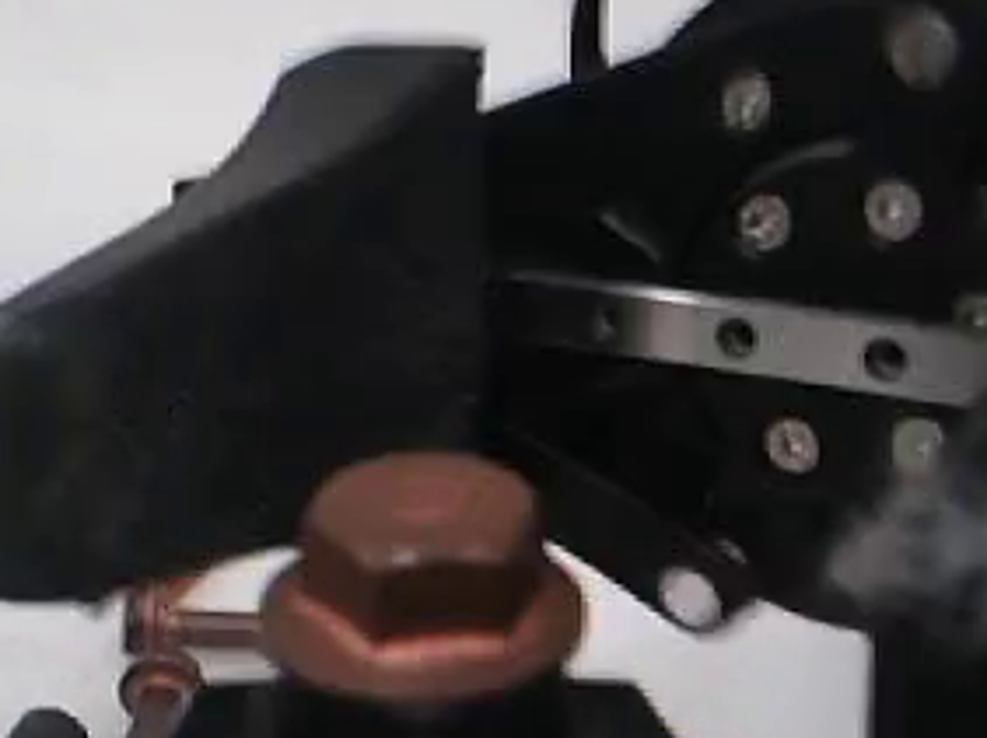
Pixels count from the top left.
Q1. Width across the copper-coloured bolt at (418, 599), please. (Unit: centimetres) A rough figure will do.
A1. 2

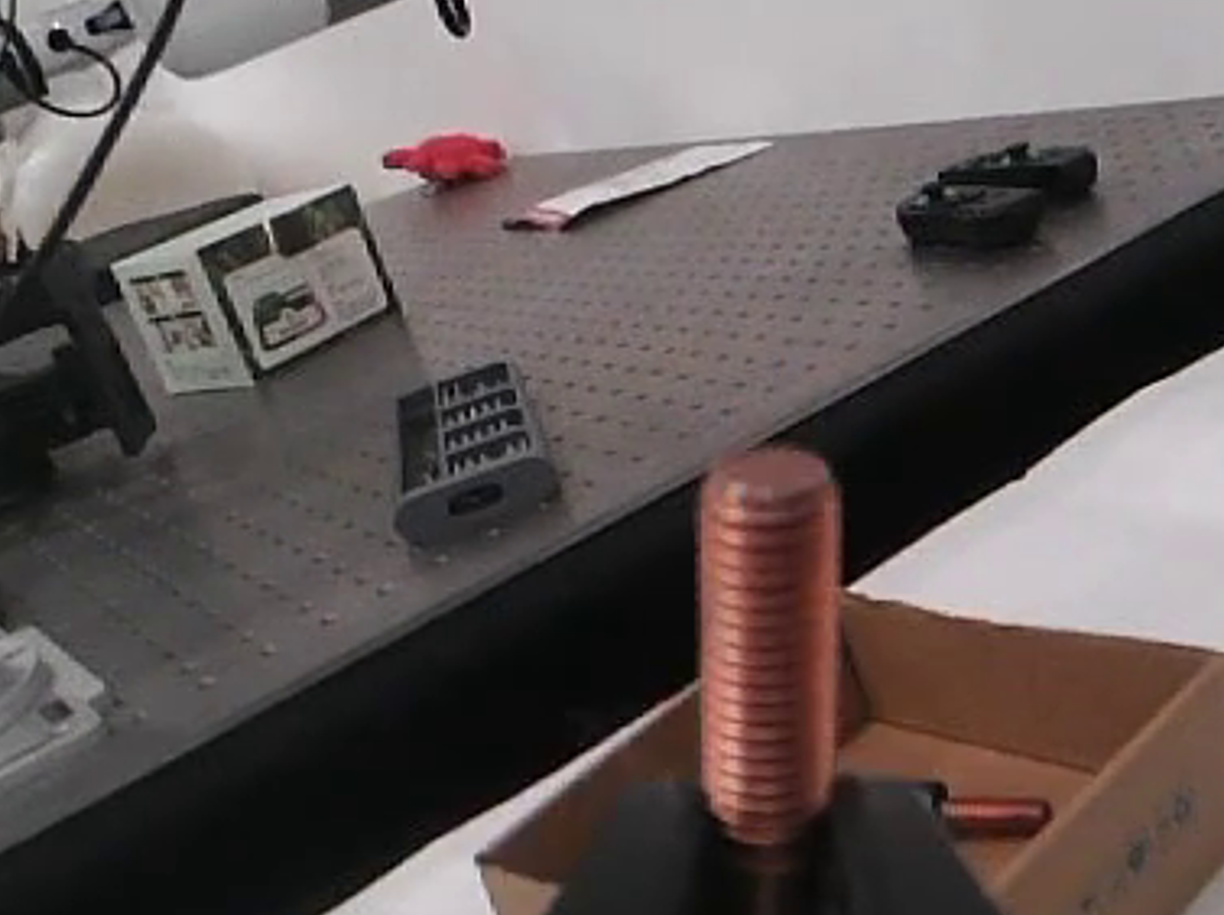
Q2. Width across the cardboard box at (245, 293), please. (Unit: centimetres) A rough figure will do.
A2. 10

